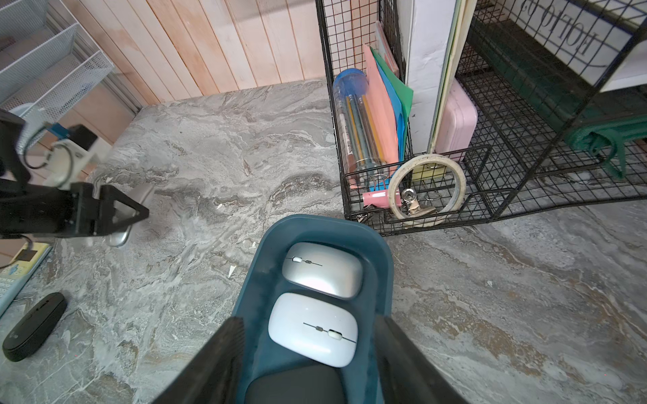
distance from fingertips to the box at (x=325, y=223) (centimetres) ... 19.9
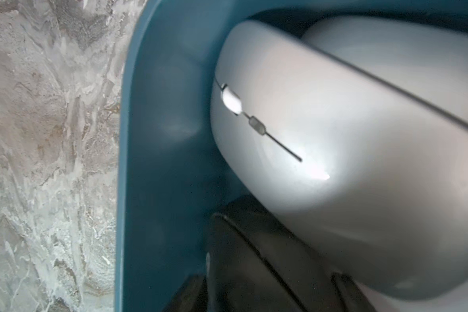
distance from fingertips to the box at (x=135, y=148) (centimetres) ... 7.0
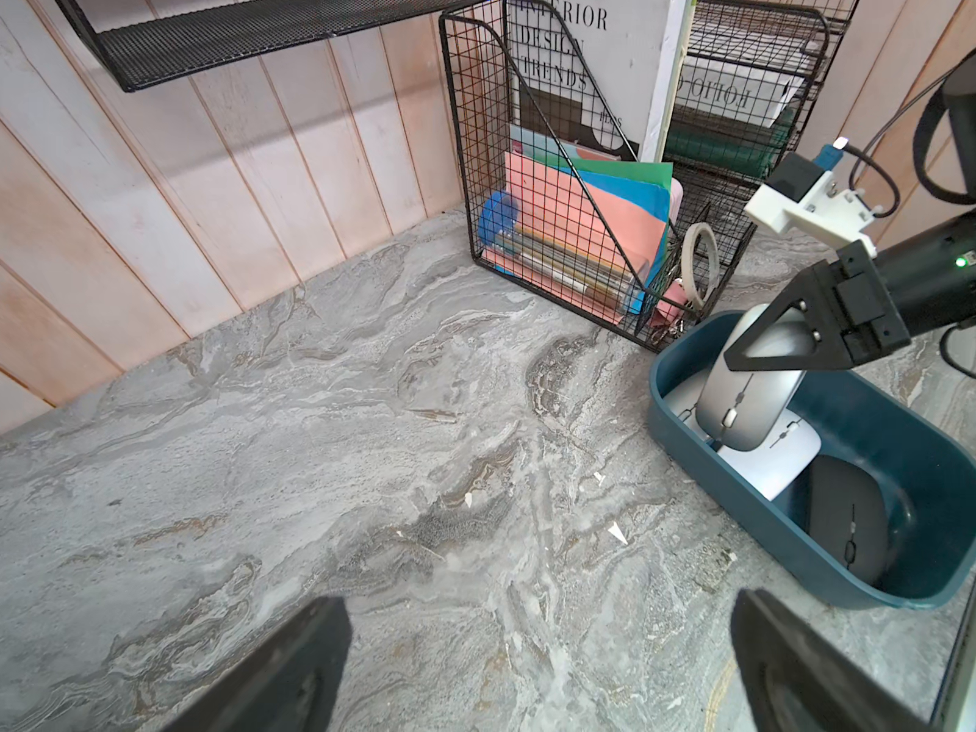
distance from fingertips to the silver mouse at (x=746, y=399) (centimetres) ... 28.2
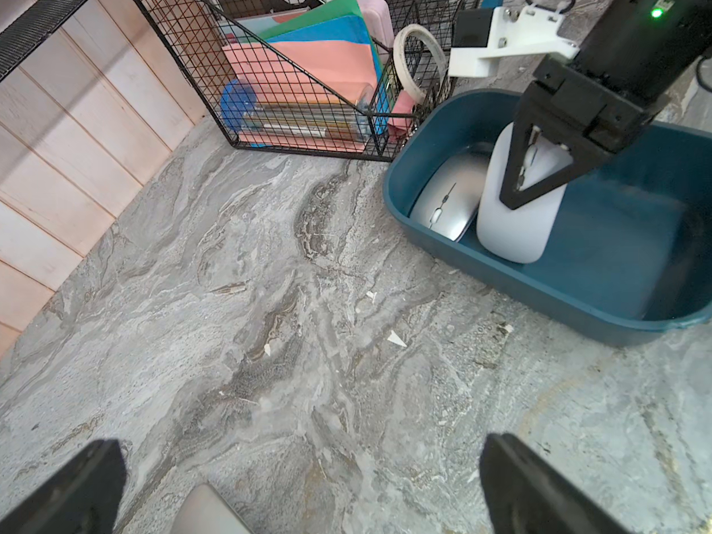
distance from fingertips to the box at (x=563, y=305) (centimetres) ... 25.0
